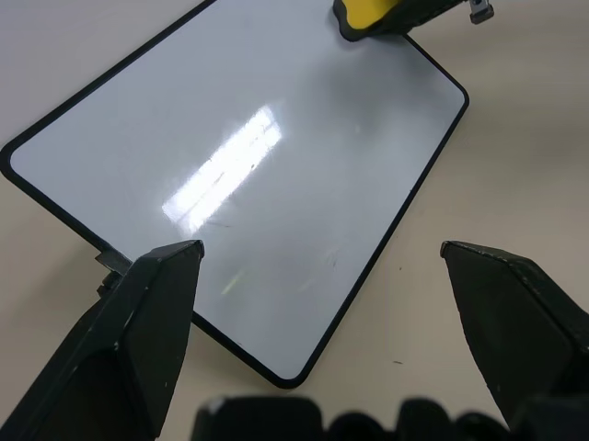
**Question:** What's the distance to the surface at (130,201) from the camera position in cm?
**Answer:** Approx. 18.7 cm

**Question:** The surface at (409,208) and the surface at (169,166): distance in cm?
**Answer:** Approx. 15.8 cm

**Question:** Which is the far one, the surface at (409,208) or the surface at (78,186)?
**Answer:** The surface at (409,208)

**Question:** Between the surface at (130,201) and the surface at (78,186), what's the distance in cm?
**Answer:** Approx. 2.5 cm

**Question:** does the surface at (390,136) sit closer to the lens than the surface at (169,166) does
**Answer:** No

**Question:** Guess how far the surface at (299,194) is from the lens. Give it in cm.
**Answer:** Approx. 22.5 cm

